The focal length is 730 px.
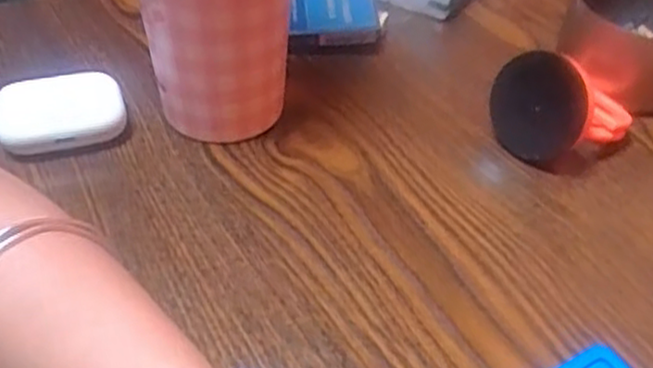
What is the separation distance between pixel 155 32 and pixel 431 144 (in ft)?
0.48

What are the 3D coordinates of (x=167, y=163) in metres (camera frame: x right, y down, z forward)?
(-0.078, -0.010, 0.366)

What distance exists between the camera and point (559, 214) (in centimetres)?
34.8

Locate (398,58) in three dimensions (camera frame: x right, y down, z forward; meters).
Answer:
(0.044, -0.077, 0.444)

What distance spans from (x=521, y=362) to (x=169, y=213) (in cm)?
16.8

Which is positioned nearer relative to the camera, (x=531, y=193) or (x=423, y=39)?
(x=531, y=193)

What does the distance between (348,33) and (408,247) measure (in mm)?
164

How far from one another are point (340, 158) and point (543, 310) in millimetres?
127

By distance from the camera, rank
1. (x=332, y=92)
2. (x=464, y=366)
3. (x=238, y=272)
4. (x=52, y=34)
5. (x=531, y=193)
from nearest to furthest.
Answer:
(x=464, y=366) → (x=238, y=272) → (x=531, y=193) → (x=332, y=92) → (x=52, y=34)

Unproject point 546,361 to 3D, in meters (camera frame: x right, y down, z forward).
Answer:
(0.087, 0.070, 0.286)

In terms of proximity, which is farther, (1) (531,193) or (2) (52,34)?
(2) (52,34)

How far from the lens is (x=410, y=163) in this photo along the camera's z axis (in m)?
0.37

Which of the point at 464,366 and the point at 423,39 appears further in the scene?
the point at 423,39

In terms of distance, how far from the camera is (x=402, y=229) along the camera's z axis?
0.34 metres

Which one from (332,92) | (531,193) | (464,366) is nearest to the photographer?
(464,366)

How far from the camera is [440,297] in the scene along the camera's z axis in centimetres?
31.3

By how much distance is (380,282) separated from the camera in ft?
1.03

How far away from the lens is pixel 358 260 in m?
0.32

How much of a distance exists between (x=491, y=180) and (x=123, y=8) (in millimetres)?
262

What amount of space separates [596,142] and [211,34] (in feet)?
0.65

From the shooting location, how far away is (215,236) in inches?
13.00

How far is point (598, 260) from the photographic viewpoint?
0.33 metres

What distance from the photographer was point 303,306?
0.30 m
